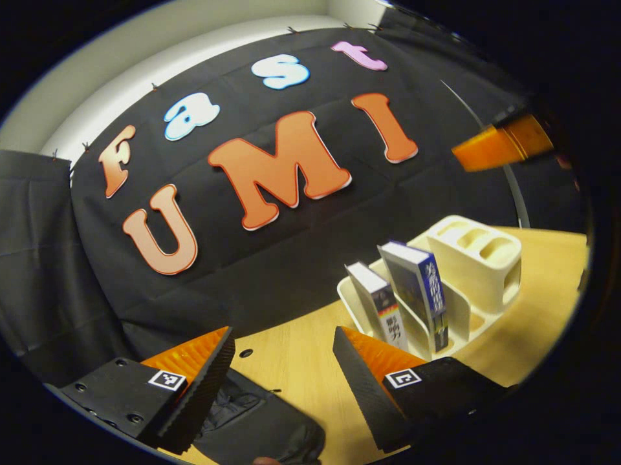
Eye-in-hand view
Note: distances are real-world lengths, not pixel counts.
distance from pixel [114, 240] to pixel [307, 360] is roughly 89 cm
Pixel [123, 260] is at a depth of 59 cm.
The z-distance from the camera to pixel [182, 128] is 54 cm.
